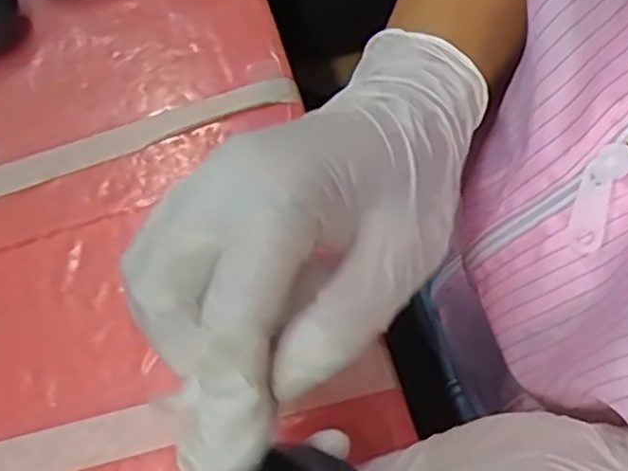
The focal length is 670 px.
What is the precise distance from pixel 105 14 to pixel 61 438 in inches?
9.50

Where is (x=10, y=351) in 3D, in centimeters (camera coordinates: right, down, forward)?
(-12.7, 4.9, 30.5)

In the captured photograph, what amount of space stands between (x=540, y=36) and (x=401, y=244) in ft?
0.24

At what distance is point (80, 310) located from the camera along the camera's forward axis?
1.013 ft

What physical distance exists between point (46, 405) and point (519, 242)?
0.20 meters

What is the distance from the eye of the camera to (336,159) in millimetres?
189

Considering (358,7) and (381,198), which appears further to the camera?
(358,7)

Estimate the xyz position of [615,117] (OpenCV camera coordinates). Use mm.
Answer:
(89, -35, 189)

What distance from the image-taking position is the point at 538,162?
0.650 ft

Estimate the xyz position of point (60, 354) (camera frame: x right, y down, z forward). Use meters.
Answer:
(-0.105, 0.050, 0.300)

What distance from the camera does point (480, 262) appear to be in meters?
0.23

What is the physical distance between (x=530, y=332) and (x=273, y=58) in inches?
8.82

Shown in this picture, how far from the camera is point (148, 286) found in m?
0.19

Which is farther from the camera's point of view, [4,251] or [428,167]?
[4,251]

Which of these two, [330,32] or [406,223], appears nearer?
[406,223]

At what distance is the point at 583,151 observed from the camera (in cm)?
19.1

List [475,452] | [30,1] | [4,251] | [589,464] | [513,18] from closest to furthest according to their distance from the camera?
[589,464] < [475,452] < [513,18] < [4,251] < [30,1]

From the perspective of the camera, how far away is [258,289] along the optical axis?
0.582ft

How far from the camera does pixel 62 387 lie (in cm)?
29.2

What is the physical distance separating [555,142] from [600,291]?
0.05 metres

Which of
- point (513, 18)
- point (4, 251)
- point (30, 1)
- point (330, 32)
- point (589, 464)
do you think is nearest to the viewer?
point (589, 464)

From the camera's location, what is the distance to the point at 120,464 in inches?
10.74

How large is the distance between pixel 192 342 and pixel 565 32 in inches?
5.36
